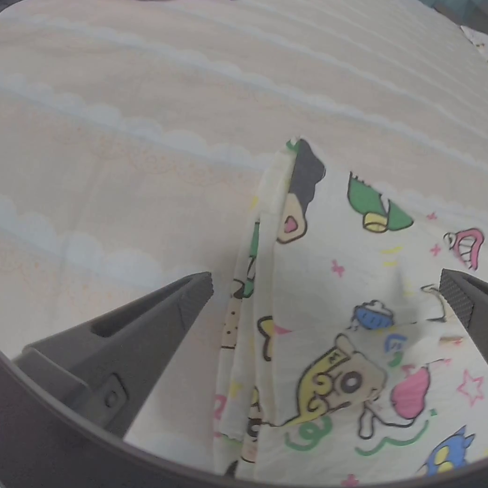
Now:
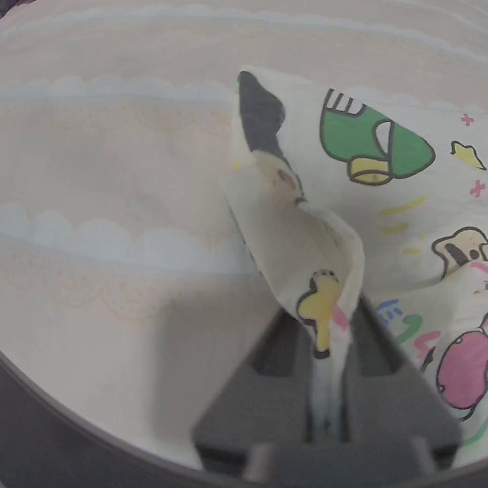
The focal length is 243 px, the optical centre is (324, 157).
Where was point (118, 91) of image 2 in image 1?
[157, 134]
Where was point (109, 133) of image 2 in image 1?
[148, 173]
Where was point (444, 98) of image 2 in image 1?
[414, 187]
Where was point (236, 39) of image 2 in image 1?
[261, 109]
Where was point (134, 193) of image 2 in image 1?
[170, 233]
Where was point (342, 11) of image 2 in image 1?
[347, 95]
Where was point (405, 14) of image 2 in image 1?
[396, 104]
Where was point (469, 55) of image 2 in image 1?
[442, 147]
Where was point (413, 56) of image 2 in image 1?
[396, 147]
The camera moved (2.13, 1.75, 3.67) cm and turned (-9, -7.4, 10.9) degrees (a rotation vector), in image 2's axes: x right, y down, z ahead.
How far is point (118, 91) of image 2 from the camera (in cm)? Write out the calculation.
In image 1: (157, 134)
Lens distortion: too large to triangulate
Depth ≈ 10.0 cm
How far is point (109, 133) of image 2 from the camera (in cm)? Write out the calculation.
In image 1: (148, 173)
Lens distortion: too large to triangulate
Depth ≈ 8.9 cm
